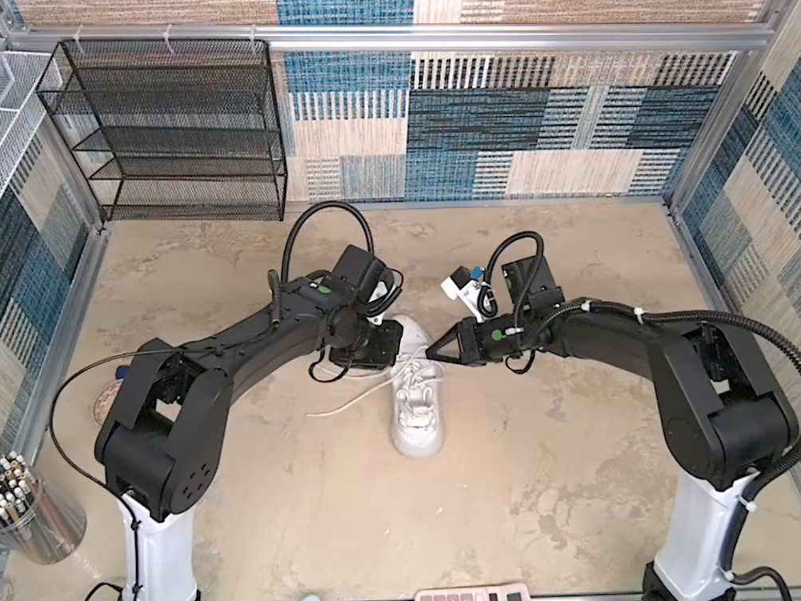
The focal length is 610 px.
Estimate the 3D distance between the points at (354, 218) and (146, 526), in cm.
47.4
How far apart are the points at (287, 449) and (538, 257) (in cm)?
46.4
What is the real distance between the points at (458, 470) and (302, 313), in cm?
40.2
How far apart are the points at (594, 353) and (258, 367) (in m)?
0.38
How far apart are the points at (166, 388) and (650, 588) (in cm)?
58.4
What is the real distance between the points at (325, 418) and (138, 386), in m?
0.46
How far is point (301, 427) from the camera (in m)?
0.94
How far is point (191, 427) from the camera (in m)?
0.50
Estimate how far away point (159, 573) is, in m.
0.58
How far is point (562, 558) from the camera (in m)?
0.81
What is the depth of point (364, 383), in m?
0.98
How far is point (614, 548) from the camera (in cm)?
82.0
